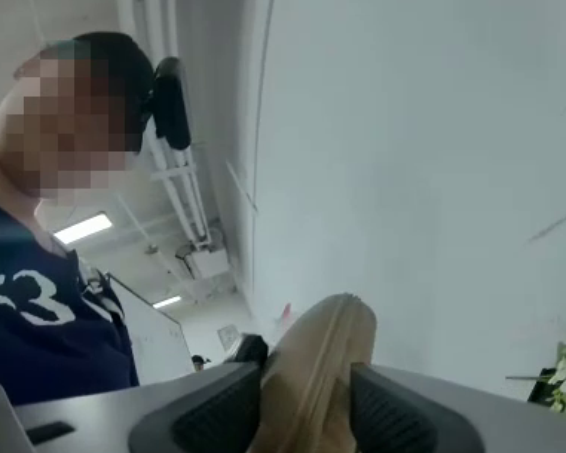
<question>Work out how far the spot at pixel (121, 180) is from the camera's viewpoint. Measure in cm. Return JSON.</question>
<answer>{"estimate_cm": 252.7}</answer>
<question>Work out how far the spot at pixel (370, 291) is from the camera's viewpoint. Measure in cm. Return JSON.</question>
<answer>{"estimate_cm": 70.5}</answer>
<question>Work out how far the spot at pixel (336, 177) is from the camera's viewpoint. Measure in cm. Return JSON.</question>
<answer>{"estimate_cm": 71.7}</answer>
